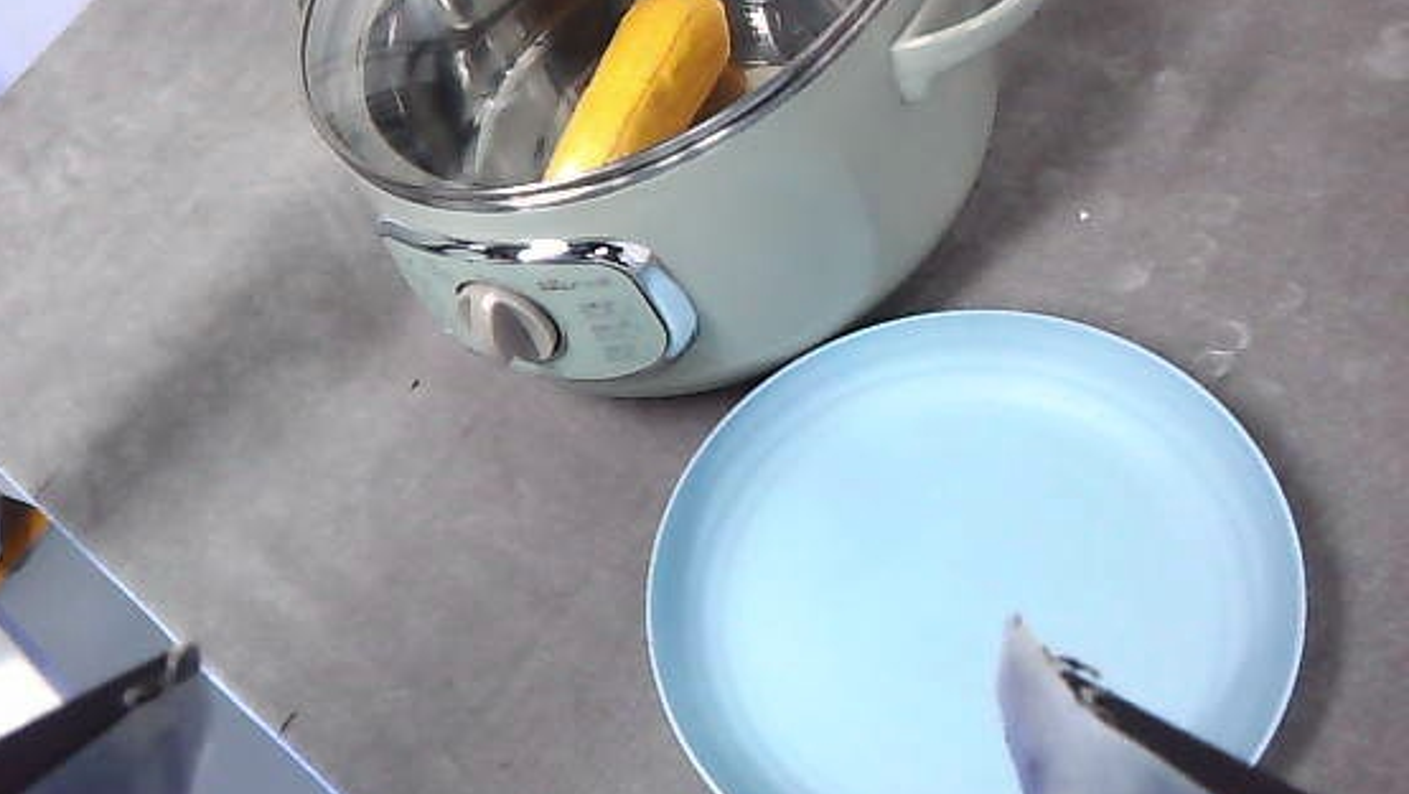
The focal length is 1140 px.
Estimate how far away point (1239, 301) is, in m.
0.400
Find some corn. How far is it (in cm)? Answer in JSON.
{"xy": [665, 57], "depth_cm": 44.5}
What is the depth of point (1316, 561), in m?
0.352
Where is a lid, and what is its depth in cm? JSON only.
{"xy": [446, 75], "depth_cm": 48.3}
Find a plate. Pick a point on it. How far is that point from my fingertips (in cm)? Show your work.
Where the fingertips would meet: pixel (614, 675), depth: about 13.4 cm
Plate: pixel (937, 477), depth: about 40.4 cm
Forward = object depth - fingertip depth = 40.4 - 13.4 = 27.0 cm
Right of the fingertips: about 11.3 cm
Down from the fingertips: about -1.8 cm
Total distance = sqrt(forward^2 + right^2 + down^2) = sqrt(27.0^2 + 11.3^2 + (-1.8)^2) = 29.3 cm
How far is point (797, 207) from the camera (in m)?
0.369
